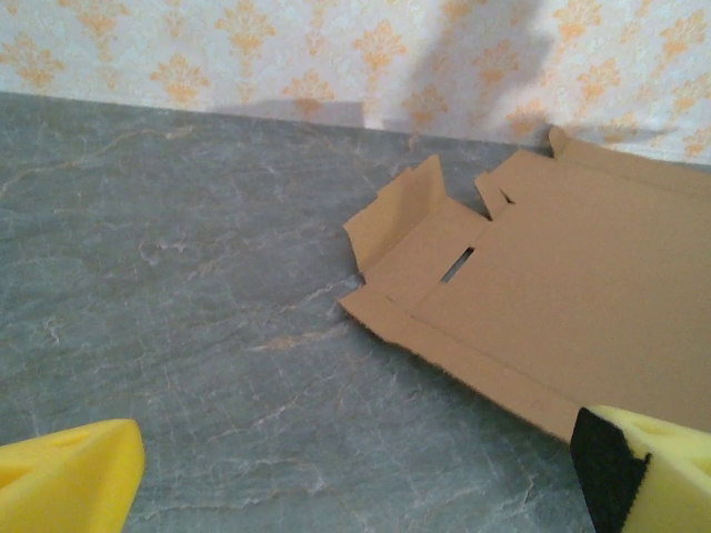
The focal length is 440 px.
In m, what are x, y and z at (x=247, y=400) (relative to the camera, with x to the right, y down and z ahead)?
(-0.068, 0.088, 0.288)

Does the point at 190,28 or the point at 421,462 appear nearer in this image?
the point at 421,462

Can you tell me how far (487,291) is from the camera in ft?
1.29

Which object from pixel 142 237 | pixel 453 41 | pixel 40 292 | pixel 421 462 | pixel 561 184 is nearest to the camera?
pixel 421 462

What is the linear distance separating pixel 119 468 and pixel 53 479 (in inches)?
0.75

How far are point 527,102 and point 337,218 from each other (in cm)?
31.3

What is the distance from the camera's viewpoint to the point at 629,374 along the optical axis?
354 mm

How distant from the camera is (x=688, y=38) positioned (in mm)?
513

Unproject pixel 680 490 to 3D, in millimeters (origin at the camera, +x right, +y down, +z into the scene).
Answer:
(50, 34, 66)

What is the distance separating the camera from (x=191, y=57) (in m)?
0.46

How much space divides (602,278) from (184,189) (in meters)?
0.41

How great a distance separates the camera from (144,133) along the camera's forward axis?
457 mm

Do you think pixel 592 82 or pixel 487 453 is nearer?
pixel 487 453

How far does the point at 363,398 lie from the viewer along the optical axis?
30.4cm

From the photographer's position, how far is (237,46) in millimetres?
457

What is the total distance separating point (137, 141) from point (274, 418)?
32.7 centimetres

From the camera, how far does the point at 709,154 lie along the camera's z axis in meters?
0.65

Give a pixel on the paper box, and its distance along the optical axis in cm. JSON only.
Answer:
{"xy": [567, 289], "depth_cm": 41.1}

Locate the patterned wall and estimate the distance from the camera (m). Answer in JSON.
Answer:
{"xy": [278, 44], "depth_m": 0.461}
